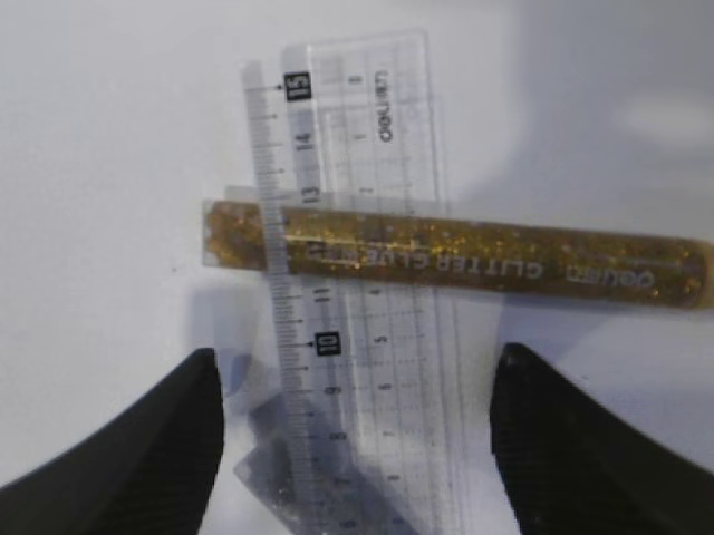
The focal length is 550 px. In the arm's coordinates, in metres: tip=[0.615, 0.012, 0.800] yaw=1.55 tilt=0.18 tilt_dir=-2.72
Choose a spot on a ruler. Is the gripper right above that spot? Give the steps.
Ruler: at (343, 127)
Spot straight below the gripper: (354, 361)
Offset right in the picture ≈ -0.002 m
Offset up in the picture ≈ 0.051 m
Picture right, in the arm's axes = (cos(yaw), sin(yaw)) = (cos(1.55), sin(1.55)) = (0.021, 1.000)
Picture up, in the arm's axes = (-sin(yaw), cos(yaw)) = (-1.000, 0.021)
Move = offset right · picture right + offset up · picture up = -0.002 · (0.021, 1.000) + 0.051 · (-1.000, 0.021) = (-0.051, -0.001) m
New position = tip + move = (0.615, 0.012) + (-0.051, -0.001) = (0.564, 0.011) m
Distance to move = √((-0.051)² + (-0.001)²) = 0.051 m
Lined up (within 0.02 m)? 0.051 ≥ 0.02, so no
